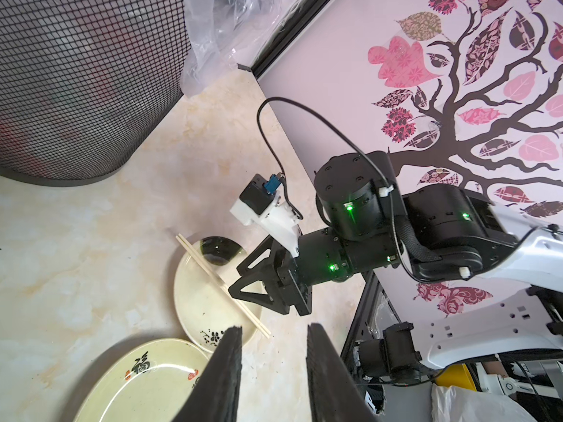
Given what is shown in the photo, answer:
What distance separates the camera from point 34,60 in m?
0.145

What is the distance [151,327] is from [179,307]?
1.36 inches

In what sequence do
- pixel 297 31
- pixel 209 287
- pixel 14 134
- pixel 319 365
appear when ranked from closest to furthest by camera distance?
1. pixel 319 365
2. pixel 14 134
3. pixel 209 287
4. pixel 297 31

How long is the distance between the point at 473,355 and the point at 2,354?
0.567m

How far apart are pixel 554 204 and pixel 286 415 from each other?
2.427 feet

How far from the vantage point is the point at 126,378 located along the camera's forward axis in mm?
244

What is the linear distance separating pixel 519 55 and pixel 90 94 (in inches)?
32.28

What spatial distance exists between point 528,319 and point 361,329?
1.069ft

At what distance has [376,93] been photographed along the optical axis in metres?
0.706

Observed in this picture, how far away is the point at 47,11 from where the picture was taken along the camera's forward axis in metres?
0.126

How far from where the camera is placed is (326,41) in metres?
0.724

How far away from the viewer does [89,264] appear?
0.851 ft

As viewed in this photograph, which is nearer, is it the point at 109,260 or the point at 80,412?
the point at 80,412

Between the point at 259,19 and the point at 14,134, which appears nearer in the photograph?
the point at 259,19

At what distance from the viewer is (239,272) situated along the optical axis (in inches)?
13.13

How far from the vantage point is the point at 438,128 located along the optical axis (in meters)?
0.666

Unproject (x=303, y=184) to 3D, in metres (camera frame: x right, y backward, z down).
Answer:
(0.063, -0.724, -0.075)

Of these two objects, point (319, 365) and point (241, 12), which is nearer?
point (319, 365)

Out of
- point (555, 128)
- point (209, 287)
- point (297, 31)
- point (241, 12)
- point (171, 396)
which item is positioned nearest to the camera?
point (241, 12)

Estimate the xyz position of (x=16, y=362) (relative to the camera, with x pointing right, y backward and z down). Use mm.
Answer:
(-219, -198, 117)

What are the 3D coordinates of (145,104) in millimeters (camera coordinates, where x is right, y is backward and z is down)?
(-120, -208, -88)

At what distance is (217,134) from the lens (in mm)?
510

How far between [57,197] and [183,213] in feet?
0.487
